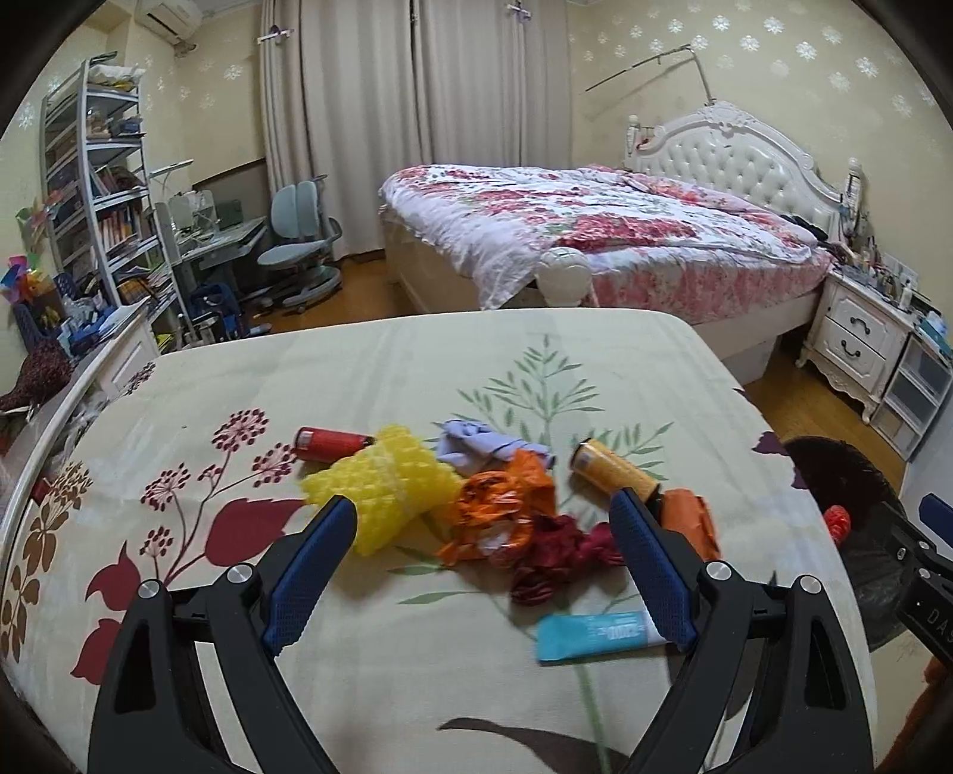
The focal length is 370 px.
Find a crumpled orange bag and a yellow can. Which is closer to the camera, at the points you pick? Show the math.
Crumpled orange bag: pixel (507, 506), depth ≈ 15.8 cm
Yellow can: pixel (613, 470), depth ≈ 18.9 cm
Comparison: 15.8 < 18.9
Answer: crumpled orange bag
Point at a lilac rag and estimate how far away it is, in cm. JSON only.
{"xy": [476, 447], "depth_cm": 21.2}
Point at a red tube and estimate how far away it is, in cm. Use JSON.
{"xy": [331, 444], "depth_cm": 21.4}
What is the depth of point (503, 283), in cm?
62.8
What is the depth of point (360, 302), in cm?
204.6
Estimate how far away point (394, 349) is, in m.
0.341
